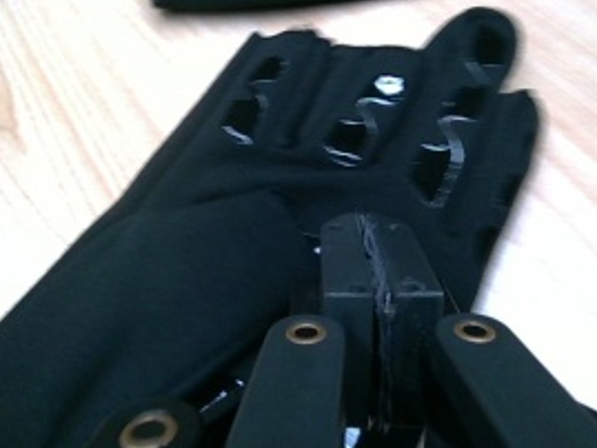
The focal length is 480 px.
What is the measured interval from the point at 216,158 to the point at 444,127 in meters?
0.07

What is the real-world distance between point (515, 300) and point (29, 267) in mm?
133

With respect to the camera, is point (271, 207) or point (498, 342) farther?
point (271, 207)

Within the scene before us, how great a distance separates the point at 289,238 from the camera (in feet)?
0.38

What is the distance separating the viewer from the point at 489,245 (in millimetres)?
118

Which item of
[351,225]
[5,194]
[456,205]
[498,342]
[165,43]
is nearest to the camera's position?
[498,342]

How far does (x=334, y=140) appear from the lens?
134 mm

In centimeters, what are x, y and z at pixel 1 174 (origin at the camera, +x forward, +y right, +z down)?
(14.9, -9.0, -1.5)

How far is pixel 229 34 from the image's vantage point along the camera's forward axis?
173 millimetres

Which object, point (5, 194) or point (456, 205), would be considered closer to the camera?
point (456, 205)

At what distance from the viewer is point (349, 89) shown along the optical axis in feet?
0.48

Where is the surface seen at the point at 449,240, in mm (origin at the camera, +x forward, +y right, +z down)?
(114, 36, 4)

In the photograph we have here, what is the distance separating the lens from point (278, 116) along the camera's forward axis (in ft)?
0.46

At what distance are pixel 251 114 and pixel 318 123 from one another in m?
0.02

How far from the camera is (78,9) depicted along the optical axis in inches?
7.09

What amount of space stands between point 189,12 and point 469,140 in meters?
0.11

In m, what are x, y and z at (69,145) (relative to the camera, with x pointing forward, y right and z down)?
(0.153, -0.071, -0.025)

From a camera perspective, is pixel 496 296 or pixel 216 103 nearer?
pixel 496 296

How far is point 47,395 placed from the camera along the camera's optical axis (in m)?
0.09

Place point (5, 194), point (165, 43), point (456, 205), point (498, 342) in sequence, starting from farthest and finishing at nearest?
point (165, 43), point (5, 194), point (456, 205), point (498, 342)

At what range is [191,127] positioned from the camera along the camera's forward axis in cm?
14.4

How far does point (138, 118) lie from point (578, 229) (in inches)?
5.47
